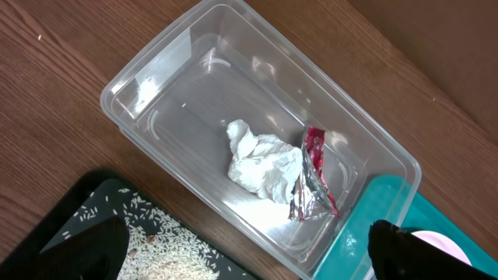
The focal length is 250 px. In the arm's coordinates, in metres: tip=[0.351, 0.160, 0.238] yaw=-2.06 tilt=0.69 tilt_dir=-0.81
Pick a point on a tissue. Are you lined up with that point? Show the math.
Tissue: at (267, 159)
Spot straight below the gripper: (200, 201)
Offset right in the picture ≈ 0.076 m
Offset up in the picture ≈ 0.053 m
Picture right, in the arm's axes = (cos(yaw), sin(yaw)) = (cos(-2.06), sin(-2.06)) = (-0.470, -0.883)
Picture up, in the arm's axes = (-sin(yaw), cos(yaw)) = (0.883, -0.470)
Move = offset right * picture right + offset up * picture up = 0.076 * (-0.470, -0.883) + 0.053 * (0.883, -0.470) = (0.011, -0.092) m
Target = tip + move = (0.351, 0.160) + (0.011, -0.092) = (0.362, 0.068) m
Length of the move = sqrt(0.011^2 + (-0.092)^2) = 0.093 m
Lined up (within 0.02 m)? 0.093 >= 0.02, so no
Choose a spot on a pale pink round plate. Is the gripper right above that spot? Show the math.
Pale pink round plate: at (434, 238)
Spot straight below the gripper: (200, 201)
Offset right in the picture ≈ 0.355 m
Offset up in the picture ≈ -0.054 m
Picture right, in the arm's axes = (cos(yaw), sin(yaw)) = (cos(-2.06), sin(-2.06)) = (-0.470, -0.883)
Picture up, in the arm's axes = (-sin(yaw), cos(yaw)) = (0.883, -0.470)
Move = offset right * picture right + offset up * picture up = 0.355 * (-0.470, -0.883) + (-0.054) * (0.883, -0.470) = (-0.215, -0.288) m
Target = tip + move = (0.351, 0.160) + (-0.215, -0.288) = (0.136, -0.128) m
Length of the move = sqrt((-0.215)^2 + (-0.288)^2) = 0.359 m
Lined up (within 0.02 m)? 0.359 >= 0.02, so no
